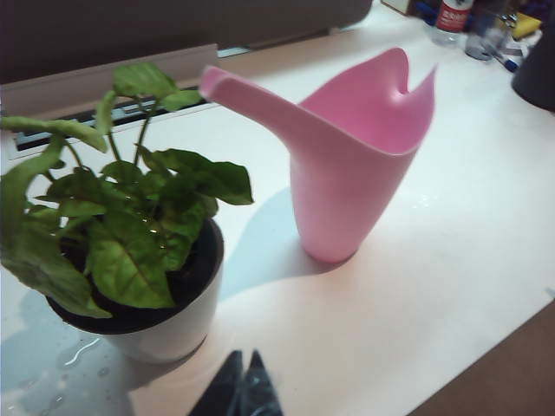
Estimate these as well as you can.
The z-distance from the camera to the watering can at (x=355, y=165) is 31.7 centimeters.
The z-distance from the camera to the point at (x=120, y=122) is 66.1 centimeters.
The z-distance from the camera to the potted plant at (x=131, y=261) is 22.3 centimeters.
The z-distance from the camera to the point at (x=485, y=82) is 84.0 centimeters.
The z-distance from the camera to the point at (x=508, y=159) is 66.2 centimeters.
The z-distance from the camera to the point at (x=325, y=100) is 40.6 centimeters.
